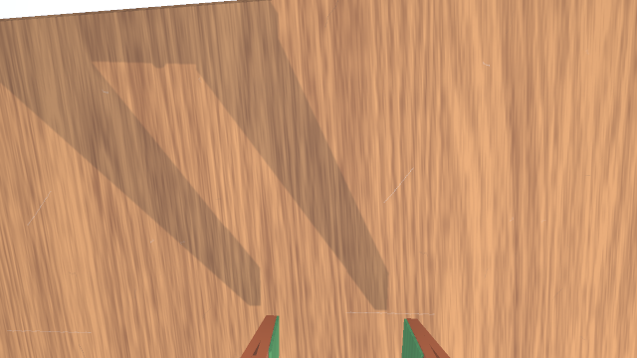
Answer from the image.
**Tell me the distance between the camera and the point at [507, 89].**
0.119 m.

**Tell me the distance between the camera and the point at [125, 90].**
0.121 m.

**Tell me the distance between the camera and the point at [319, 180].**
0.124 m.

